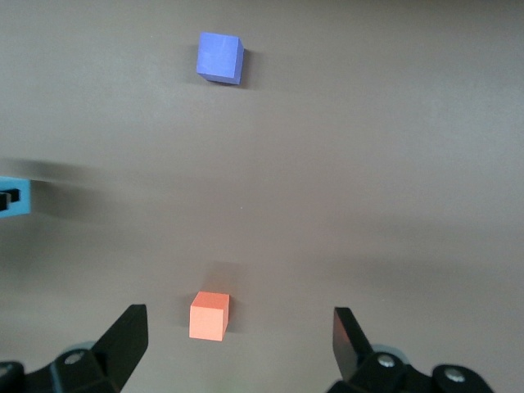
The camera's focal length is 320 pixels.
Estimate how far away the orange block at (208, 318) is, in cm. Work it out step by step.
Physical size ≈ 8.4 cm
Edge pixels: (206, 339), (211, 292)
Size in pixels = √((211 − 206)² + (339 − 292)²) = 47 px
Distance from the camera = focal length × physical size ÷ size in pixels = 320 × 8.4 ÷ 47 = 57.2 cm
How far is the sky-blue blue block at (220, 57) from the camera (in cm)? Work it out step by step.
Physical size ≈ 6.8 cm
Edge pixels: (217, 81), (223, 35)
Size in pixels = √((223 − 217)² + (81 − 35)²) = 46 px
Distance from the camera = focal length × physical size ÷ size in pixels = 320 × 6.8 ÷ 46 = 47.3 cm
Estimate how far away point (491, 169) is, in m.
0.546
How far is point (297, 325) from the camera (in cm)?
62.3
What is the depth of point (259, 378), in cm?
65.0
